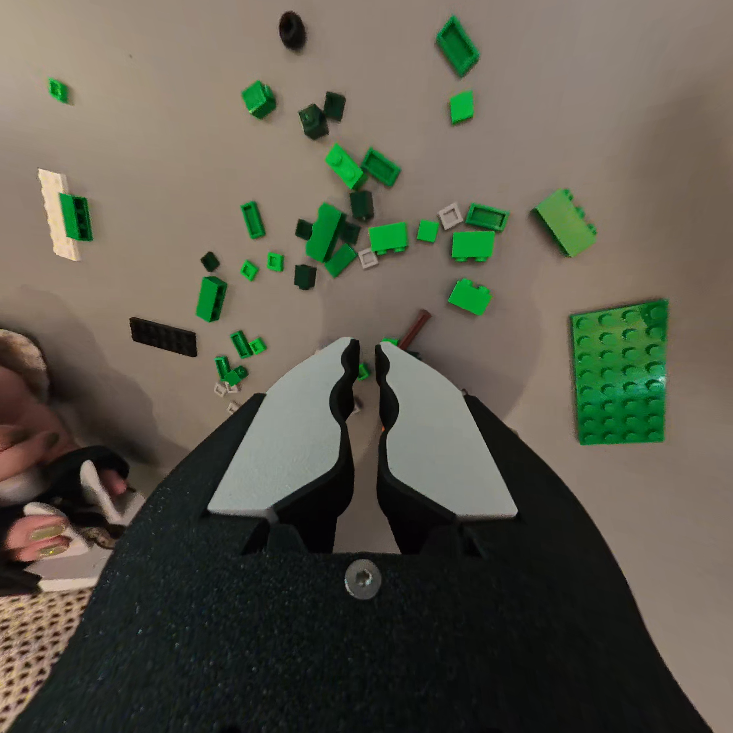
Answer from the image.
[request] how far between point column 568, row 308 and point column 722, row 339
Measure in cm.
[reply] Somewhere around 6 cm.
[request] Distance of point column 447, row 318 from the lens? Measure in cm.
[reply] 15 cm.
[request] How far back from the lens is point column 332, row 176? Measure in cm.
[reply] About 14 cm.
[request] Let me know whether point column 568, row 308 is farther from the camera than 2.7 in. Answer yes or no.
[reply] Yes
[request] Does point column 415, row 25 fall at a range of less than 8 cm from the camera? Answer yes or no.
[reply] No
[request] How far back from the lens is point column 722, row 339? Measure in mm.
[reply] Its depth is about 122 mm.
